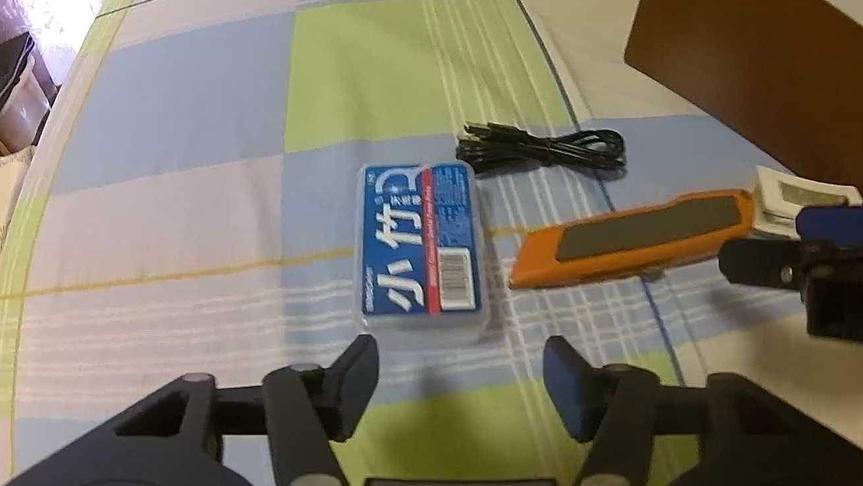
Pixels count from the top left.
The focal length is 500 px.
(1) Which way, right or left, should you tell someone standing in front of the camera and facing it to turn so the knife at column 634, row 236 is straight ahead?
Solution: Left
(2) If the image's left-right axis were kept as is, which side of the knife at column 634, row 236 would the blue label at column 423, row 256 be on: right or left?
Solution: Left
